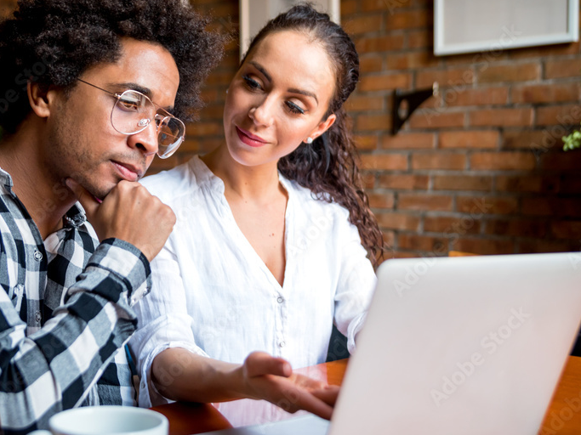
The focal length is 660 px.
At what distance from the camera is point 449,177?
309 centimetres

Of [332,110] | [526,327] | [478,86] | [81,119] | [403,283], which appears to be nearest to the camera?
[403,283]

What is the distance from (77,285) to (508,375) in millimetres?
541

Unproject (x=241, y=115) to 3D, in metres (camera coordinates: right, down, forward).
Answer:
(-0.12, -0.25, 1.61)

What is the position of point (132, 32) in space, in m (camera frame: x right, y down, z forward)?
(-0.30, -0.35, 1.24)

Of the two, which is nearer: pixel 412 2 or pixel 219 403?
pixel 219 403

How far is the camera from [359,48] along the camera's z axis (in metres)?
3.34

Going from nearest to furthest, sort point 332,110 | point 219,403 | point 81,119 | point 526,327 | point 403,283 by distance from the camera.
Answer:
point 403,283, point 526,327, point 219,403, point 81,119, point 332,110

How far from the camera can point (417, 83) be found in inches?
125

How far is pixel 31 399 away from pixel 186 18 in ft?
3.07

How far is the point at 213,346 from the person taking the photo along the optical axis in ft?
4.82

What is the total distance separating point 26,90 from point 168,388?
630 mm

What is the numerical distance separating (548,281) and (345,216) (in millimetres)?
1076

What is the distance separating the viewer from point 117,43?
4.02ft

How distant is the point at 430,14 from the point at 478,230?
1031 millimetres

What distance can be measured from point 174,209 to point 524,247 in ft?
6.20

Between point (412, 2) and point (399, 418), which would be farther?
point (412, 2)

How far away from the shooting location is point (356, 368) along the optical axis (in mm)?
565

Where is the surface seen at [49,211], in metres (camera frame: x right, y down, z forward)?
(-0.45, -0.01, 1.19)

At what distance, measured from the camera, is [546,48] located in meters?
2.87

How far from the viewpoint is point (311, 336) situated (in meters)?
1.59

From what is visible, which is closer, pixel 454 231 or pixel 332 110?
pixel 332 110

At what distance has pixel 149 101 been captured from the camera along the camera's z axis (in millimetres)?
1186
